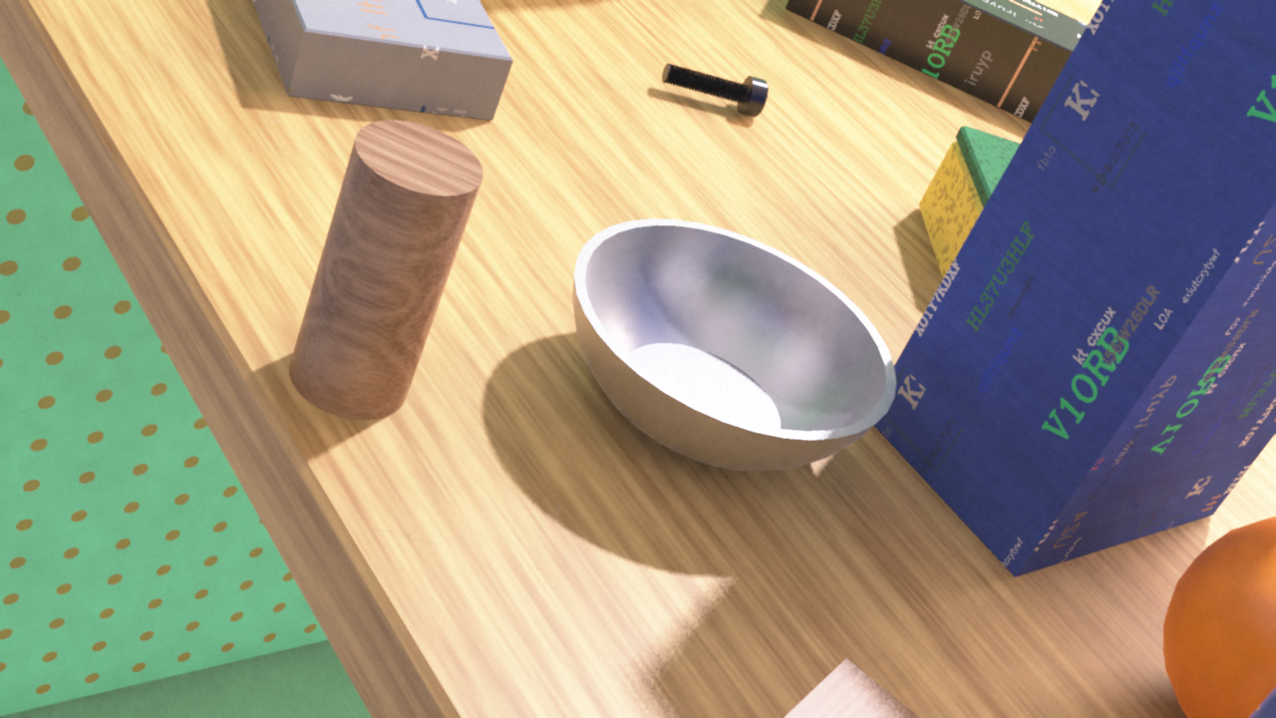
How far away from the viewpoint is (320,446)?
38.8 centimetres

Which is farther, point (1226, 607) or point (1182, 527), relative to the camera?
point (1182, 527)

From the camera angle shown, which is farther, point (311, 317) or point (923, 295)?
point (923, 295)

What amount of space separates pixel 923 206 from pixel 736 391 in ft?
0.577

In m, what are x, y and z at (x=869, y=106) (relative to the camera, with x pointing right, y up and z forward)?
(0.098, 0.107, 0.673)

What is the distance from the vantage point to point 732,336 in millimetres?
477

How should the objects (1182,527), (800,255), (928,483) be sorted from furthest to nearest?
1. (800,255)
2. (1182,527)
3. (928,483)

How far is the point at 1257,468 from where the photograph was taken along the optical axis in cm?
54.5

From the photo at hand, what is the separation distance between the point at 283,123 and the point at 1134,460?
0.275m

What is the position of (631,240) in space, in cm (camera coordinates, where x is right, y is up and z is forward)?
(-0.2, 3.4, 45.9)

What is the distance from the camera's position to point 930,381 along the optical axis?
0.461 m

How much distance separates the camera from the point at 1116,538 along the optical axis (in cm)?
47.1

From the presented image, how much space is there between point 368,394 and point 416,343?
0.058ft

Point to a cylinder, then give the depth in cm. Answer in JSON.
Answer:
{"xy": [384, 268], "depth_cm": 37.3}

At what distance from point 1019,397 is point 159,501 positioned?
35.07 inches

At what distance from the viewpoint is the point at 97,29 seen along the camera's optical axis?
503 mm

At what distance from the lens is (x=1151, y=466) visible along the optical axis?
0.447 metres

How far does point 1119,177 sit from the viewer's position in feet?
1.328
